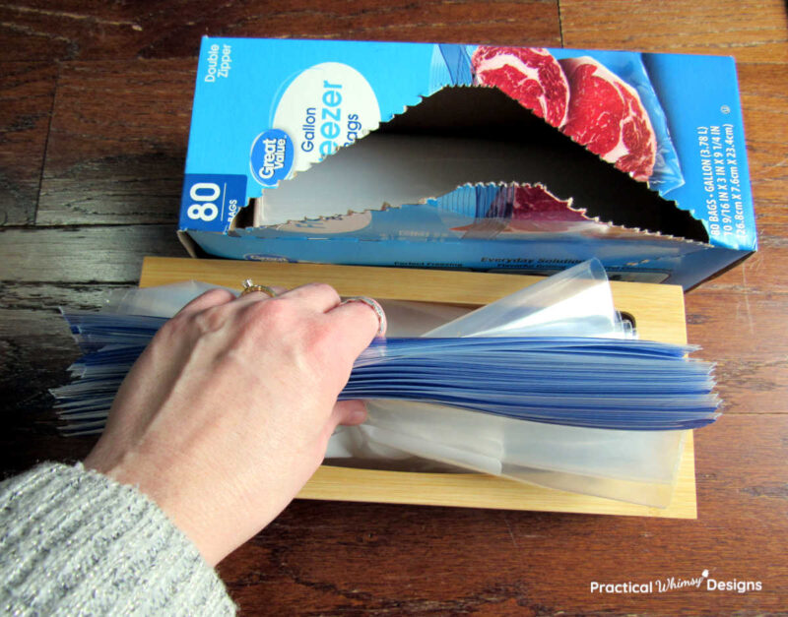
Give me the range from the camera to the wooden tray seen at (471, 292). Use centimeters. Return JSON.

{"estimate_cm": 37.8}

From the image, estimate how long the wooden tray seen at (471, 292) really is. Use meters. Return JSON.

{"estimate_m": 0.293}

